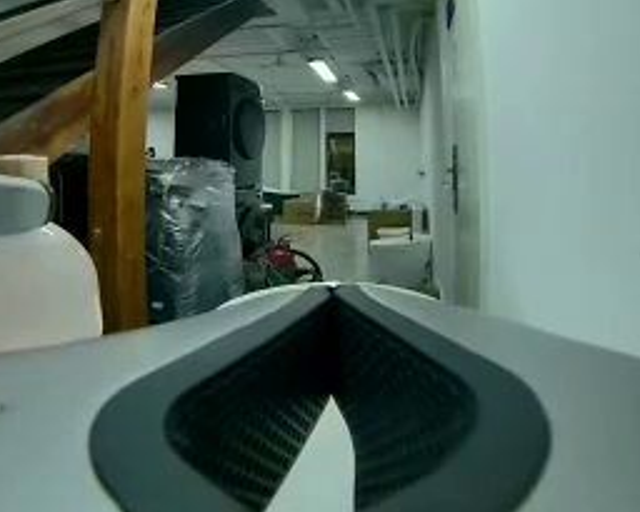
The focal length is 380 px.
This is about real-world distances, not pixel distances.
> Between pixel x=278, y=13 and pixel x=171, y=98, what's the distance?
7.1 ft
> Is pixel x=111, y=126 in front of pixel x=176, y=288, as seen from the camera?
Yes
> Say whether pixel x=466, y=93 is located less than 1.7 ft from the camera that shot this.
No
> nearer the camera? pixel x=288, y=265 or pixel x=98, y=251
Pixel x=98, y=251
